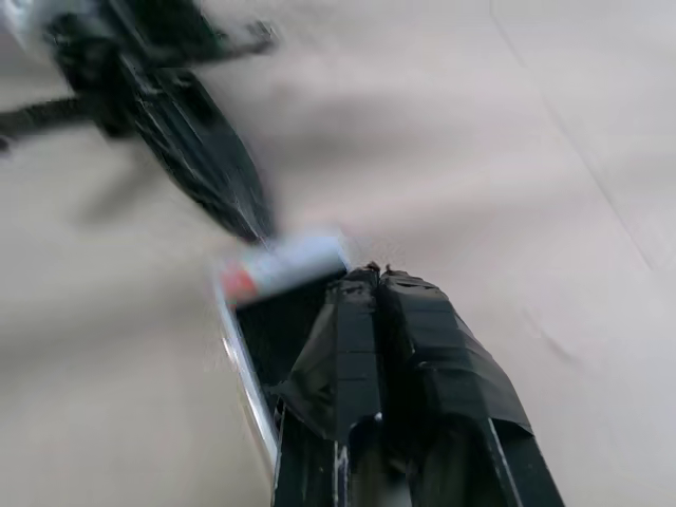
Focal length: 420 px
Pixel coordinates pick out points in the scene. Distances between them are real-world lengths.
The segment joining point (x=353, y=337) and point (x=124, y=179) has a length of 15.3 centimetres.
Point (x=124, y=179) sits 17.8 centimetres from the camera.
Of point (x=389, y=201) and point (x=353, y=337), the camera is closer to point (x=353, y=337).
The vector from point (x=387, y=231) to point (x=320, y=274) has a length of 3.7 centimetres.
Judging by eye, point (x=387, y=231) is 18.4 centimetres from the camera.
